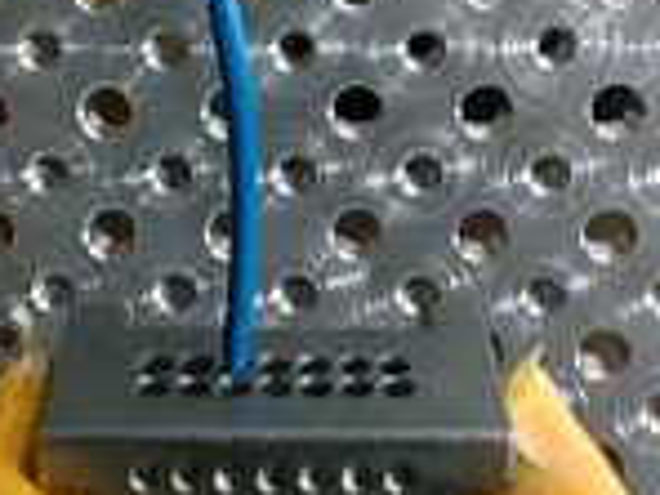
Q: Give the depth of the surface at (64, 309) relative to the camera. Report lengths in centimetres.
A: Roughly 22.0 centimetres from the viewpoint.
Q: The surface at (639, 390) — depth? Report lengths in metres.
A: Estimated at 0.224 metres.
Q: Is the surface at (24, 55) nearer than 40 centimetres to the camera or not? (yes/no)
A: Yes.
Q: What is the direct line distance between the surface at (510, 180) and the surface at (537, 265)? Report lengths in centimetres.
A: Approximately 1.5 centimetres.
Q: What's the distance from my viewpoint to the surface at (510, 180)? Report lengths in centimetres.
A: Roughly 21.4 centimetres from the viewpoint.
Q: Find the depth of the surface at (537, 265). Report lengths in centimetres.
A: 21.8 centimetres, roughly.
